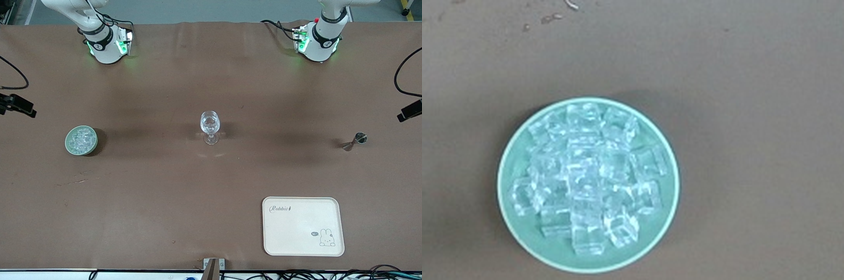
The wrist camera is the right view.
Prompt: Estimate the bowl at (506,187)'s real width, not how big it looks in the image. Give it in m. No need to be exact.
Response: It measures about 0.13 m.

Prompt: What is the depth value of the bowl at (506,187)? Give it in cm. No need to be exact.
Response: Looks like 47 cm.

